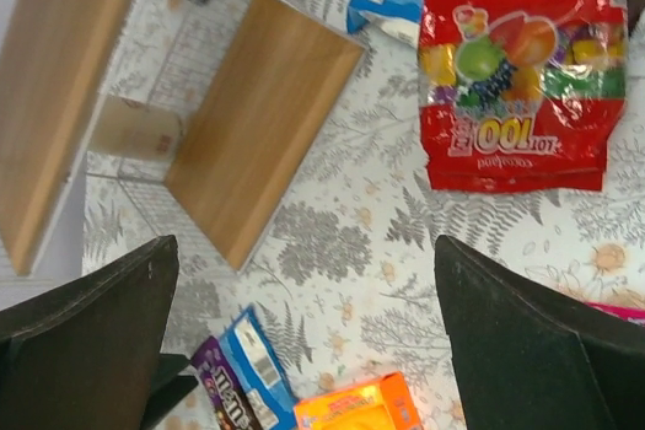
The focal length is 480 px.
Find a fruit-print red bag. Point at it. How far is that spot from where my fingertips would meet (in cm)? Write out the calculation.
Where the fingertips would meet: at (304, 247), depth ≈ 14.9 cm
Fruit-print red bag: at (522, 49), depth ≈ 34.0 cm
Forward = object depth − fingertip depth = 34.0 − 14.9 = 19.1 cm
Right of the fingertips ≈ 15.3 cm
Down from the fingertips ≈ -11.5 cm
Straight-line distance = √(forward² + right² + down²) = √(19.1² + 15.3² + (-11.5)²) = 27.0 cm
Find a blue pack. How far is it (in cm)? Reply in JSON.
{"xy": [247, 348], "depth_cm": 53.4}
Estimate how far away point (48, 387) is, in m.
0.076
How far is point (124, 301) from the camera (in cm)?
10.6
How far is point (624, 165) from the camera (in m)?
0.350
